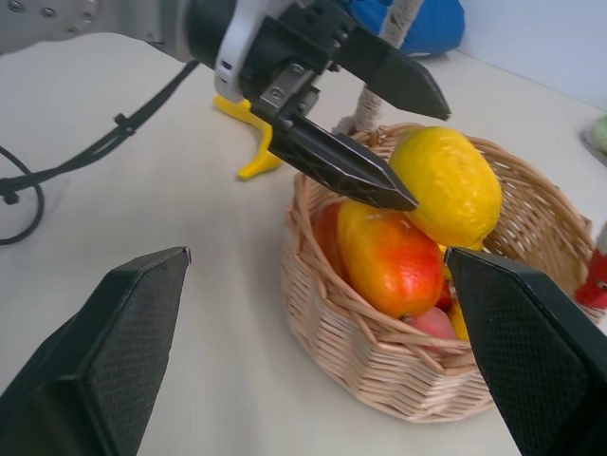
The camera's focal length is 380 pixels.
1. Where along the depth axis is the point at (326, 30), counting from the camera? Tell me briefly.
17.1 cm from the camera.
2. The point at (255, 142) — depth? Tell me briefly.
Approximately 43.1 cm.
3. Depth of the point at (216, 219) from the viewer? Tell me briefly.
Depth: 35.0 cm.
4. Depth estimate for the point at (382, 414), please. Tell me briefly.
Estimated at 24.4 cm.
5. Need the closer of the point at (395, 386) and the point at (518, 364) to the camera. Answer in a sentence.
It looks like the point at (518, 364) is nearer.
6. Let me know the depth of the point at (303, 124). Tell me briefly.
Looks like 16.8 cm.
